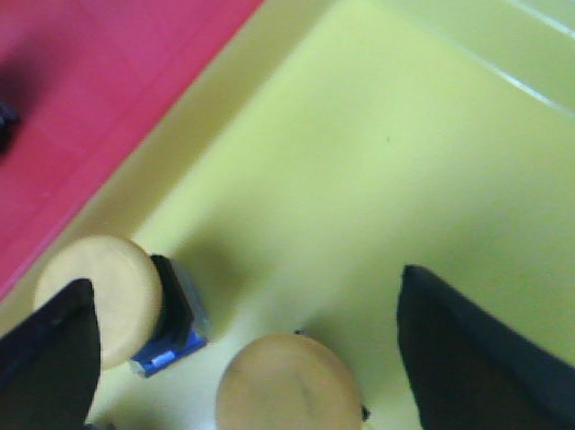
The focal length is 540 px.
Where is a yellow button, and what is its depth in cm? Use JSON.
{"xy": [122, 273], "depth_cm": 15.9}
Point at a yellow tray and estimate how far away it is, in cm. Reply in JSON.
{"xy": [395, 117], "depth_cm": 23.3}
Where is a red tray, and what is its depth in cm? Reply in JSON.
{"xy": [84, 21], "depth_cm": 28.2}
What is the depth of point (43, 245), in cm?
21.2
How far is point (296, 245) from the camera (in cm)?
22.5
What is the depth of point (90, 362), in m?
0.105
